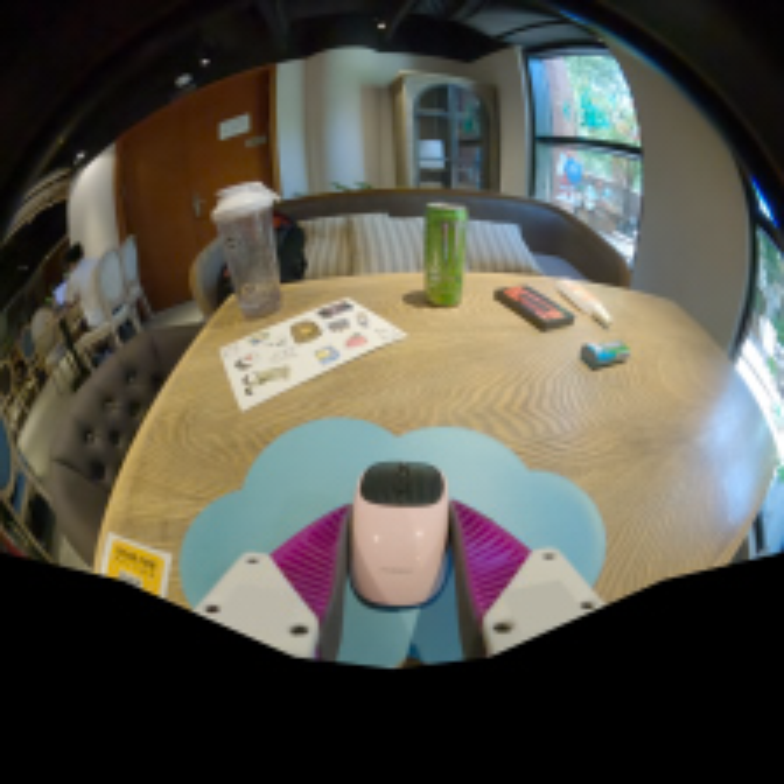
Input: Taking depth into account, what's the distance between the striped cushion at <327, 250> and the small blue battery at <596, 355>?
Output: Approximately 1.159 metres
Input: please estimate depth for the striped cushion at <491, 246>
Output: Approximately 1.111 metres
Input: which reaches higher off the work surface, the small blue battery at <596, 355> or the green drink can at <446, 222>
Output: The green drink can
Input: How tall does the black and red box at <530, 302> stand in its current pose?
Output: Approximately 0.017 metres
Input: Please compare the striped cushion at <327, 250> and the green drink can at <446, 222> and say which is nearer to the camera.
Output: The green drink can
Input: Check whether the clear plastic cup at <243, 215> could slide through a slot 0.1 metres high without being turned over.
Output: No
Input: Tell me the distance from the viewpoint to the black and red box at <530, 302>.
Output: Approximately 0.423 metres
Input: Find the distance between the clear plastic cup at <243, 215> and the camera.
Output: Approximately 0.328 metres
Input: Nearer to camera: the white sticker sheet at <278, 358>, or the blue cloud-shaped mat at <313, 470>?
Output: The blue cloud-shaped mat
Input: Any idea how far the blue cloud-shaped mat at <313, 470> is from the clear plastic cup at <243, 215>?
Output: Approximately 0.347 metres
